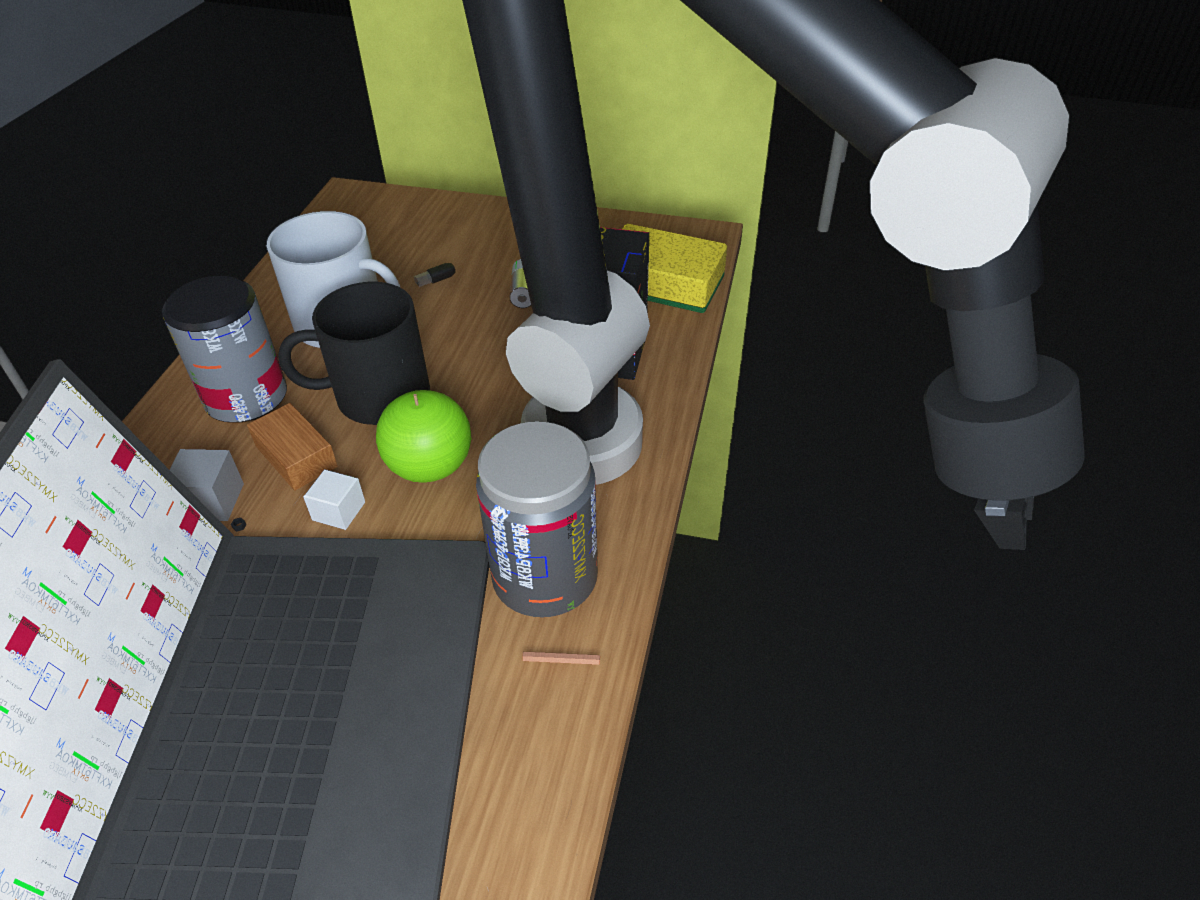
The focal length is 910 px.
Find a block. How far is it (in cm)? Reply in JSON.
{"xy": [210, 478], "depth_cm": 70.1}
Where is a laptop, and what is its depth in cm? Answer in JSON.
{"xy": [214, 684], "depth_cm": 60.7}
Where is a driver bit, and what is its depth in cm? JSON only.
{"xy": [561, 658], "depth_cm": 62.5}
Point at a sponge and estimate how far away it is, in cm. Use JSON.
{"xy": [683, 269], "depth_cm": 89.0}
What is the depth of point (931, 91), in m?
0.44
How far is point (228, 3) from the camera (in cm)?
355.7
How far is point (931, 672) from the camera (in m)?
1.47
